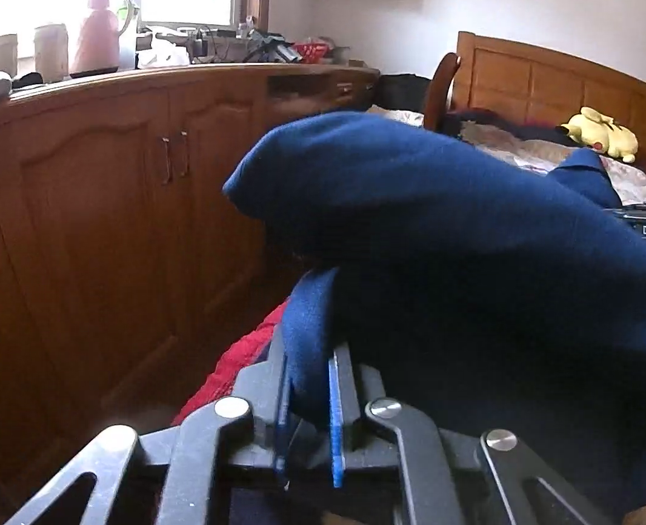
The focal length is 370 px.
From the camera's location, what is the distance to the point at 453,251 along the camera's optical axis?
9.9cm

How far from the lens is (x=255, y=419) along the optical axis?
3.03 inches

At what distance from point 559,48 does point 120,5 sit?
1.972 metres

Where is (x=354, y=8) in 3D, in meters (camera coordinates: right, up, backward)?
(0.189, 1.413, -1.734)

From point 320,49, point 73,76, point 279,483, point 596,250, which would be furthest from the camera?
point 320,49

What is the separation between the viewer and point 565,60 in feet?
4.617

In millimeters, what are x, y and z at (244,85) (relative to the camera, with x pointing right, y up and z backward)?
(-189, 429, -821)

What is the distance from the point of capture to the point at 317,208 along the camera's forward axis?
0.106m

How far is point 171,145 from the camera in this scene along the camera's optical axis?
0.675 meters

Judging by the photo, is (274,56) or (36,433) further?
(274,56)

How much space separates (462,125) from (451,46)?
622 mm

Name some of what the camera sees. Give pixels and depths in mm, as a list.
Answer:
- wooden headboard (552,80): 1470 mm
- yellow plush toy (601,135): 1299 mm
- large dark blue garment (474,262): 98 mm
- long wooden cabinet (80,214): 526 mm

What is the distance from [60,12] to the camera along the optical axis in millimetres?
668

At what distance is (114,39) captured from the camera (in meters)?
0.685

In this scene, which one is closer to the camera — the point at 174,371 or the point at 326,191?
the point at 326,191

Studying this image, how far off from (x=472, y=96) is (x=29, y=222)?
1.887 meters

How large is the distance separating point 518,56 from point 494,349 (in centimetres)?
199.0

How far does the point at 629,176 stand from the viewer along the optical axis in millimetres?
1178
